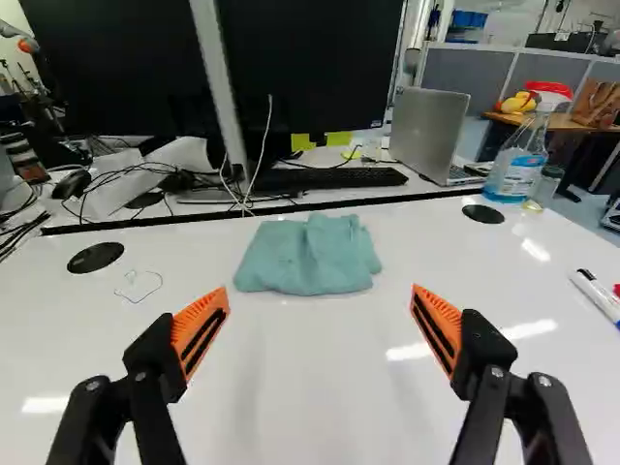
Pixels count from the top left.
Query: Find the distance between the spot at (357, 428) and the spot at (519, 157). Use inches.
Result: 26.1 inches
Query: Estimate depth: the spot at (77, 421). Use inches.
Result: 3.3 inches
Query: Between the spot at (357, 428) and the spot at (519, 157), which is nearer the lens?
Result: the spot at (357, 428)
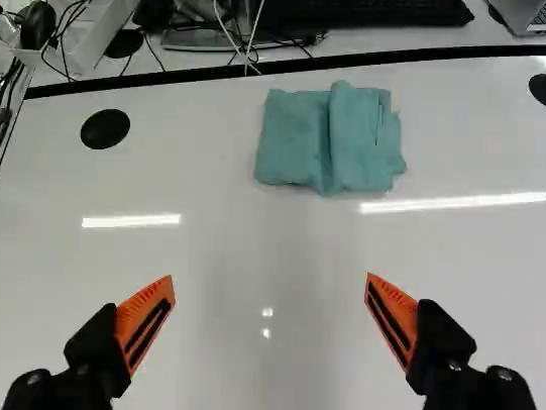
Query: Find the distance between the spot at (271, 285) and the spot at (412, 68). Use inches.
Result: 19.1 inches
Query: Estimate depth: the spot at (476, 102). Use inches.
Result: 17.7 inches
Query: Between the spot at (412, 68) and the spot at (271, 285), which is nearer the lens?
Result: the spot at (271, 285)
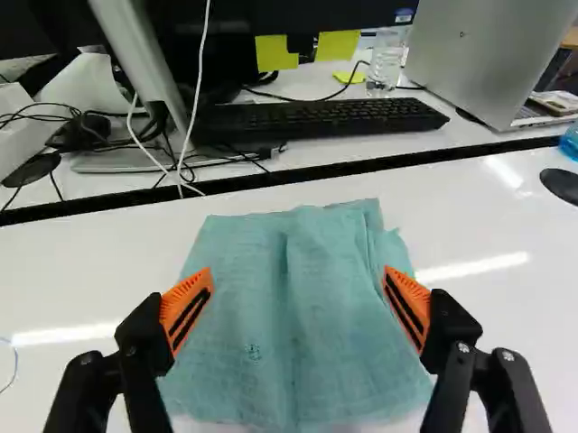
Query: Find the distance between the spot at (452, 334) and the spot at (426, 317). Use inches.
Result: 0.6 inches
Query: Estimate depth: the spot at (204, 233). Use inches.
Result: 9.5 inches
Query: Between the spot at (321, 217) and the spot at (426, 317), which is nearer the lens?
Result: the spot at (426, 317)
